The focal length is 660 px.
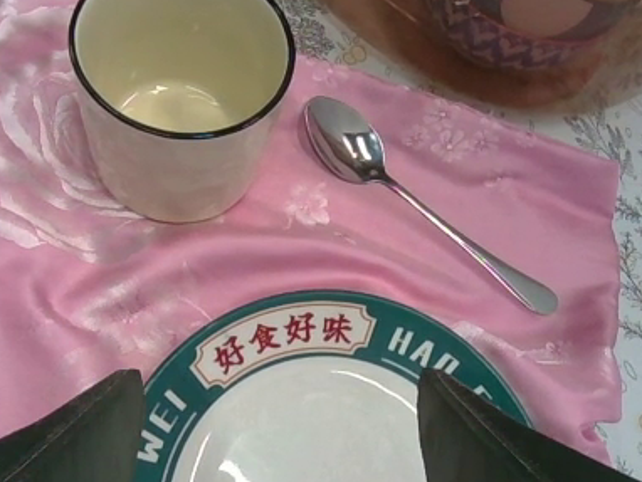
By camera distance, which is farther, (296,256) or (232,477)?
(296,256)

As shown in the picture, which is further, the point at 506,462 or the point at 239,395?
the point at 239,395

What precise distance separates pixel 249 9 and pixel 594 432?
0.26 m

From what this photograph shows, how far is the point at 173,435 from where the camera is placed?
0.27m

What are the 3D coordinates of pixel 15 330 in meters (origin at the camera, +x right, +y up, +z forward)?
(-0.129, -0.037, 0.270)

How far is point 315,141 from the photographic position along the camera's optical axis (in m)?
0.35

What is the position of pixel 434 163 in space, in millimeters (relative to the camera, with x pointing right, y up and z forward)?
(61, 41, 367)

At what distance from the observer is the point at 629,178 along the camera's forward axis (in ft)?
1.36

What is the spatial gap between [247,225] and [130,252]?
0.193 ft

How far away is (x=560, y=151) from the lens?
14.51 inches

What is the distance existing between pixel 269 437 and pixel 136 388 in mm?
157

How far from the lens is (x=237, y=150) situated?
0.885ft

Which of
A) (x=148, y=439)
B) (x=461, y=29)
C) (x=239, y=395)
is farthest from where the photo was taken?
(x=461, y=29)

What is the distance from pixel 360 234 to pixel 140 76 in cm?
13.5

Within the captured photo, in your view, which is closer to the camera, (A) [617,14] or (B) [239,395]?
(B) [239,395]

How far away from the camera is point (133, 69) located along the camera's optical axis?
321 mm

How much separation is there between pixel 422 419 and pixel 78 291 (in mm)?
195

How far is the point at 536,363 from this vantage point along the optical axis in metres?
0.32

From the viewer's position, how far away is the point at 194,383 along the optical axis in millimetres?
279

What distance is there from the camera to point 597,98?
0.41 m

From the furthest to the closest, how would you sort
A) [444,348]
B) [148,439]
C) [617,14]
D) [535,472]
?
[617,14] > [444,348] > [148,439] > [535,472]

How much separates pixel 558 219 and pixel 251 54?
0.19m

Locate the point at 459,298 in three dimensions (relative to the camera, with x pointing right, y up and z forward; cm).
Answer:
(7.1, -3.0, 34.3)
